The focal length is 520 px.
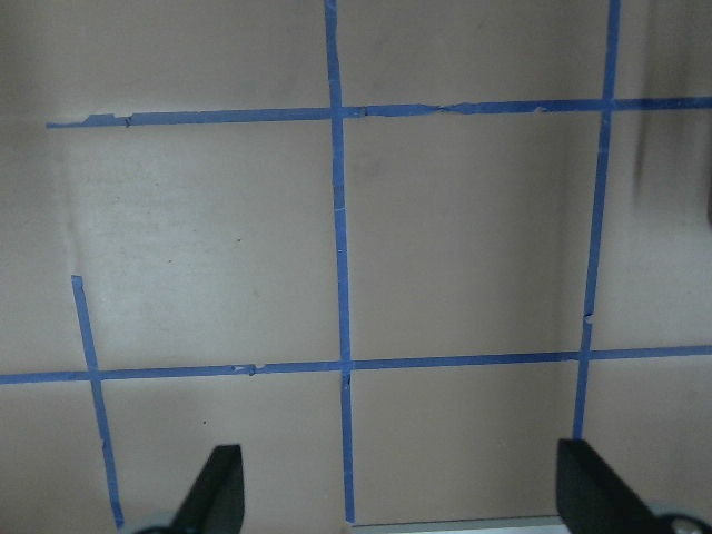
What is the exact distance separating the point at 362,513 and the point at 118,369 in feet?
0.972

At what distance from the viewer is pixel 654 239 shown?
0.489m

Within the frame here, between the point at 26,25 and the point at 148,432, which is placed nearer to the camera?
the point at 26,25

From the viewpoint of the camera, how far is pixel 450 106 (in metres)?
0.451

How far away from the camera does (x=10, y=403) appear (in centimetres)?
51.2

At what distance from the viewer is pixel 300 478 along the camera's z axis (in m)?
0.547

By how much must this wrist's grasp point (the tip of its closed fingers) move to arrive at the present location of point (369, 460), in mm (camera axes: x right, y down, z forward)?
(0, 145, 383)

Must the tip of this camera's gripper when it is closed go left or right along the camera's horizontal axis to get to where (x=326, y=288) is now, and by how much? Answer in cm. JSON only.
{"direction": "left", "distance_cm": 4.2}

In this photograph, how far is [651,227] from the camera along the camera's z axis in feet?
1.594

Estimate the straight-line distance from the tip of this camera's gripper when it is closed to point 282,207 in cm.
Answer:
33.9

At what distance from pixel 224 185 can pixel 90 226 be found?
0.420ft

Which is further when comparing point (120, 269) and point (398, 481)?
point (398, 481)

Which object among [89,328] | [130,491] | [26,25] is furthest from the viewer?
[130,491]

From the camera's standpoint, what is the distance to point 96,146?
45.1cm

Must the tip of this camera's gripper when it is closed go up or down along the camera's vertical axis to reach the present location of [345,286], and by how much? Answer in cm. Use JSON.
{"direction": "up", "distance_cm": 3.9}

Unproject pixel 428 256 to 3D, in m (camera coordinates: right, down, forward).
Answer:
(0.066, -0.010, 0.487)

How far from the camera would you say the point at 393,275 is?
491 mm

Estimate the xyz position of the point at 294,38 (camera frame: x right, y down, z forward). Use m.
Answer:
(-0.054, -0.192, 0.433)

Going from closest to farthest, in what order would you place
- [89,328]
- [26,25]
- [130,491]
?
[26,25]
[89,328]
[130,491]

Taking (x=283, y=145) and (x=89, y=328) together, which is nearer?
(x=283, y=145)

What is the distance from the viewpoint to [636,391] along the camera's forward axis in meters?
0.531

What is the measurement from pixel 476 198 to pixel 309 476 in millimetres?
334

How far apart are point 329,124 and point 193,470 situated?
14.88 inches

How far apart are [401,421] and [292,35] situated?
37.9 cm

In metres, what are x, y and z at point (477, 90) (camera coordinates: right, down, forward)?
(0.104, -0.153, 0.449)

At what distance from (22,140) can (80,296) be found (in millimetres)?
146

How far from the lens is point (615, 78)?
1.474 feet
